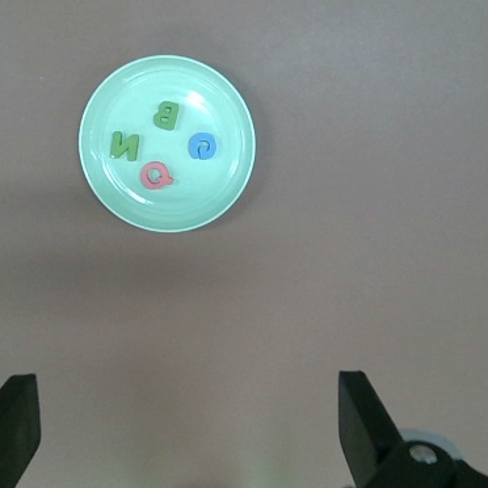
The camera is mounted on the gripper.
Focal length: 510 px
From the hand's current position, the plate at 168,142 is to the left.
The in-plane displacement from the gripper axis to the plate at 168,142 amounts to 4.7 cm to the left and 7.2 cm up.
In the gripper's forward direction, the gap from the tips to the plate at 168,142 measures 43.8 cm.
